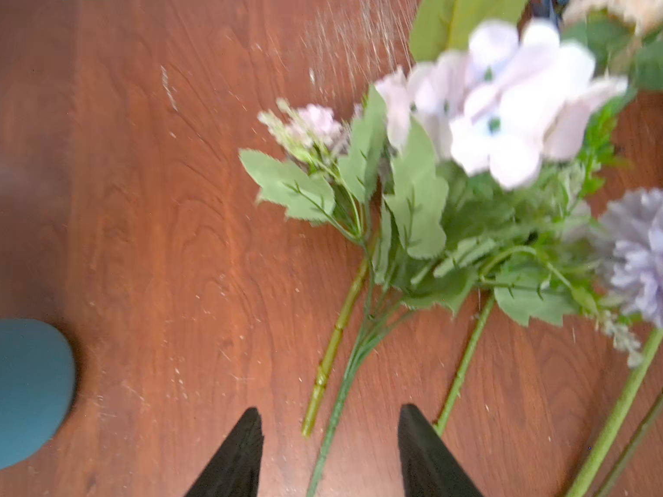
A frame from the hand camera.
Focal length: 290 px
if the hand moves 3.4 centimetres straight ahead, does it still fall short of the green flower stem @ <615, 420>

yep

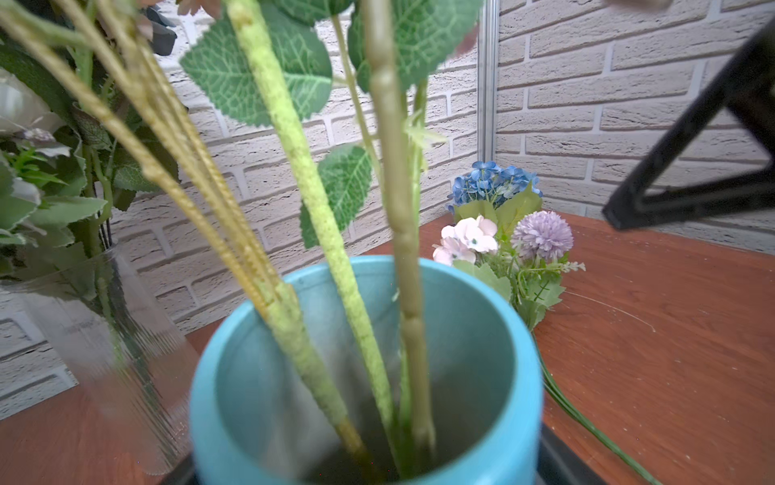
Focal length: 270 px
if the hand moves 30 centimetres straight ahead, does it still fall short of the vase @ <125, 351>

nope

